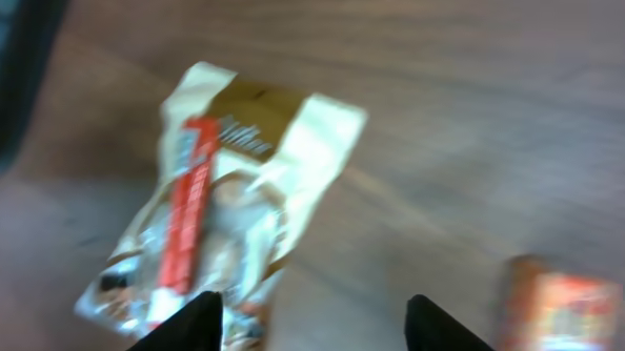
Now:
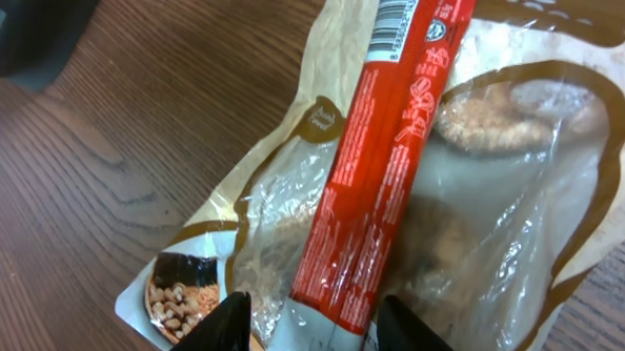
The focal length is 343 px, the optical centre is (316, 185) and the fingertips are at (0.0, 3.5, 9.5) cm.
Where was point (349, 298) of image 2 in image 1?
[180, 282]
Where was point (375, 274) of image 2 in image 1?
[188, 270]
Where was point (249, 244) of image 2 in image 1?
[144, 262]
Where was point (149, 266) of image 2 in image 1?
[94, 281]
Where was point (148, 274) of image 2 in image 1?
[94, 286]
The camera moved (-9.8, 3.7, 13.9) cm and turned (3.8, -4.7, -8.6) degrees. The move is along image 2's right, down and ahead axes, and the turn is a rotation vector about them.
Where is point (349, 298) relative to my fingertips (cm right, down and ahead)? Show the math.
In image 1: (180, 282)
Lens distortion: small
Without the rotation = (180, 282) rotated by (-3.8, 4.7, 8.6) degrees = (195, 284)
Parallax in x = 195 - 349 = -154 px
Pixels from centre = 195 - 316 = -121 px
Depth = (focal length * move right - pixels from centre * move ahead) / parallax = (343 * (-9.8) - (-121) * 13.9) / (-154) = (-3361.4 - (-1681.9)) / (-154) = -1679.5 / (-154) = 10.9 cm
Right of the camera = (x - centre x) * depth / focal length = (349 - 316) * 10.9 / 343 = 1.0 cm
Down from the camera = (y - centre y) * depth / focal length = (298 - 185) * 10.9 / 343 = 3.6 cm
Offset = (right, down, depth) - fingertips = (1.0, 3.6, 10.9) - (0.0, 3.5, 9.5) = (1.0, 0.1, 1.4) cm
Between the fingers? maybe
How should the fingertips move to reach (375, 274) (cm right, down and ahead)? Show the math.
In image 1: (188, 270)
Lens distortion: small
Without the rotation = (188, 270) rotated by (-3.8, 4.7, 8.6) degrees = (205, 274)
Parallax in x = 205 - 375 = -170 px
Pixels from centre = 205 - 316 = -111 px
Depth = (focal length * move right - pixels from centre * move ahead) / parallax = (343 * (-9.8) - (-111) * 13.9) / (-170) = (-3361.4 - (-1542.9)) / (-170) = -1818.5 / (-170) = 10.7 cm
Right of the camera = (x - centre x) * depth / focal length = (375 - 316) * 10.7 / 343 = 1.8 cm
Down from the camera = (y - centre y) * depth / focal length = (274 - 185) * 10.7 / 343 = 2.8 cm
Offset = (right, down, depth) - fingertips = (1.8, 2.8, 10.7) - (0.0, 3.5, 9.5) = (1.8, -0.7, 1.2) cm
Between the fingers? maybe
